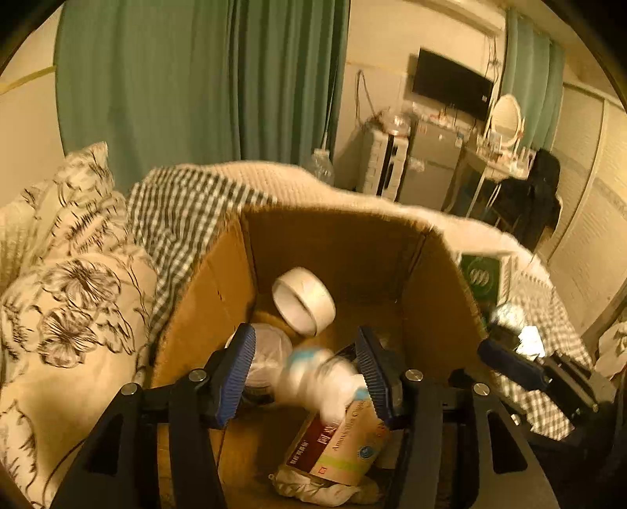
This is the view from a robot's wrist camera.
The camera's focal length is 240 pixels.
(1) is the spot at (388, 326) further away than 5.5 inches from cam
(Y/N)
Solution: Y.
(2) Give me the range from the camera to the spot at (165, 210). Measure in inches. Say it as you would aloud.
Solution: Fifteen inches.
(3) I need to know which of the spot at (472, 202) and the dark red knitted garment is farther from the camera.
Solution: Not in this picture.
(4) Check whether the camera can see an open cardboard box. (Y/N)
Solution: Y.
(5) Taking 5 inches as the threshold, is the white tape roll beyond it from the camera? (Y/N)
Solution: Y.
